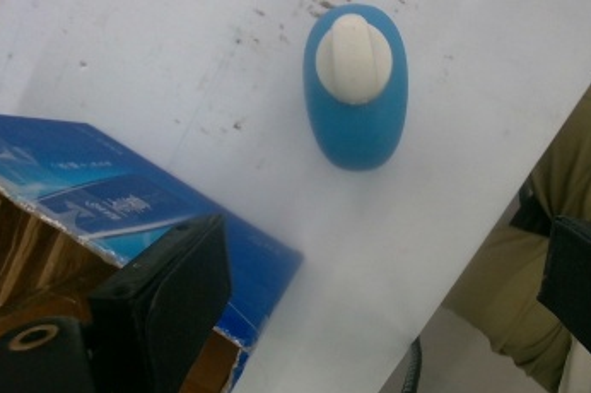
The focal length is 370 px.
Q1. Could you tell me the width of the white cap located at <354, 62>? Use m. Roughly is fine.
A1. 0.03 meters.

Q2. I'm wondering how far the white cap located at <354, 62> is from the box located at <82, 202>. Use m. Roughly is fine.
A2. 0.19 meters.

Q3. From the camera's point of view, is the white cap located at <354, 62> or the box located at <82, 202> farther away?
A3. The box.

